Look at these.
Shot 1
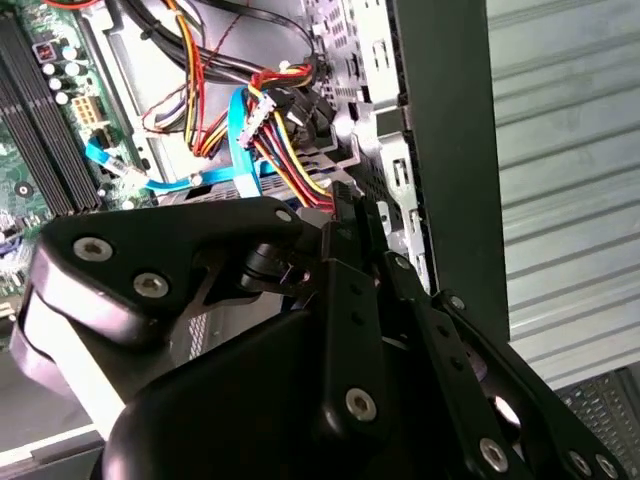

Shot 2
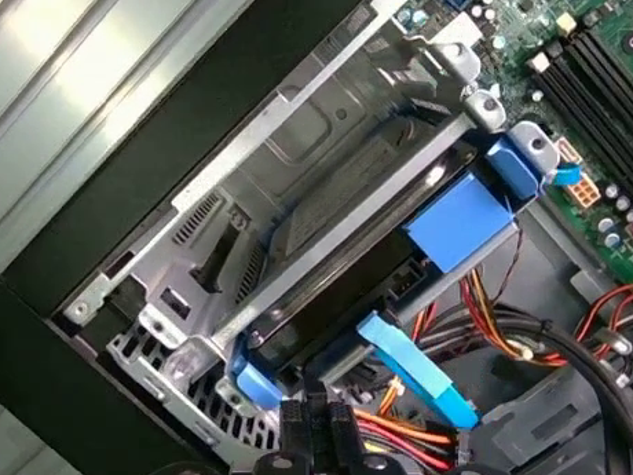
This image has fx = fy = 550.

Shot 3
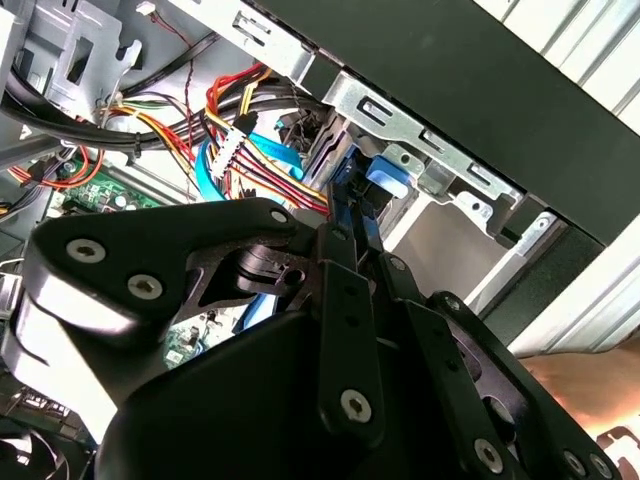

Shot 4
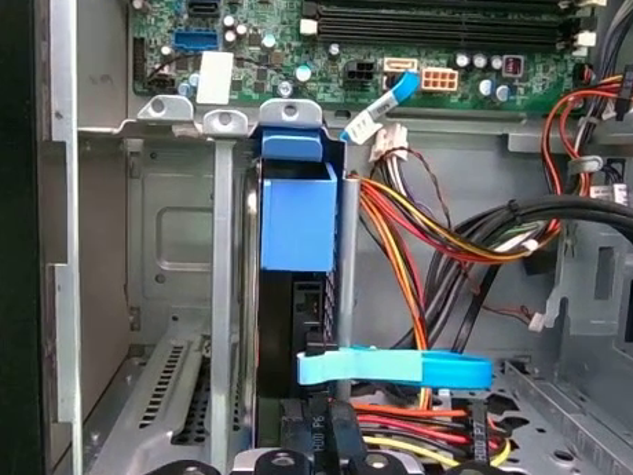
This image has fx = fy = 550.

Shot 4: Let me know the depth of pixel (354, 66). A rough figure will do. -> around 11 in
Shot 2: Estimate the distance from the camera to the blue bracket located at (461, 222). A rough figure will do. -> around 7 in
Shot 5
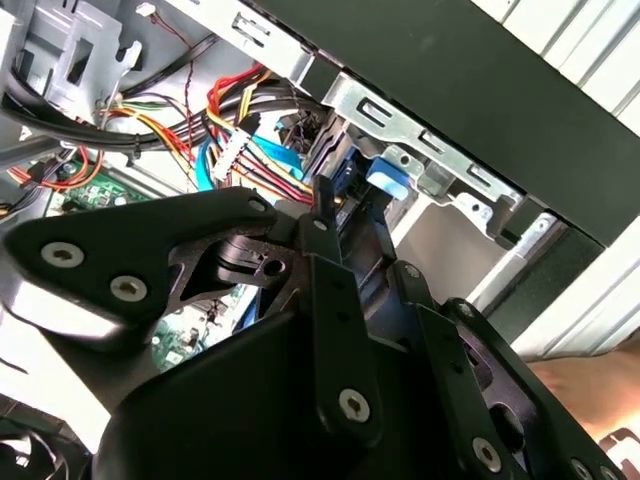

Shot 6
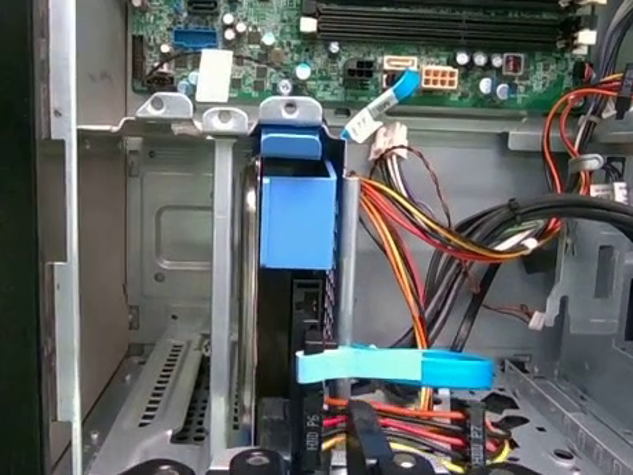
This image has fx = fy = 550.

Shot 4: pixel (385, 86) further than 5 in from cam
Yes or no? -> yes
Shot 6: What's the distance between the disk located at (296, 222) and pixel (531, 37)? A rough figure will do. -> around 8 in
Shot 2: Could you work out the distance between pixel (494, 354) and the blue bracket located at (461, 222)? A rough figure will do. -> around 9 in
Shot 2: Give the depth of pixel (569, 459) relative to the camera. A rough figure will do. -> around 14 in
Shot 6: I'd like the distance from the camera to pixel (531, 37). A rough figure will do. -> around 11 in
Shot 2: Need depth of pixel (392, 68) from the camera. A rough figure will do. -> around 10 in
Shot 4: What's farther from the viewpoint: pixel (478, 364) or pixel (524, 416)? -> pixel (524, 416)
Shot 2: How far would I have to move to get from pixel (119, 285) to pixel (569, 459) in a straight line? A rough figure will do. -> around 12 in
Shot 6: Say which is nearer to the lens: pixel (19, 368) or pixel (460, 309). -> pixel (19, 368)
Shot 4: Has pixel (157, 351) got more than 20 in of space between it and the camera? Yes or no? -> no
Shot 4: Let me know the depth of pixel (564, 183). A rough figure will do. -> around 13 in
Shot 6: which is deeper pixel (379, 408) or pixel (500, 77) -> pixel (500, 77)
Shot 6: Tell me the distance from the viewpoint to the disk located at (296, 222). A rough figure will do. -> around 6 in
